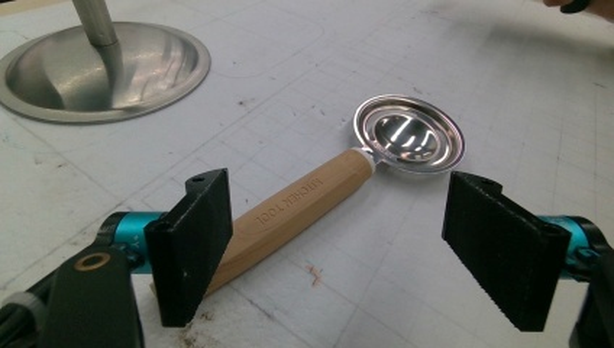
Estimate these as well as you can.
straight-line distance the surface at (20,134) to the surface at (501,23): 51.0 centimeters
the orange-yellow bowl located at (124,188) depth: Not in this picture
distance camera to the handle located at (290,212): 14.8 centimeters
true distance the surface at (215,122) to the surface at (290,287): 12.6 centimeters
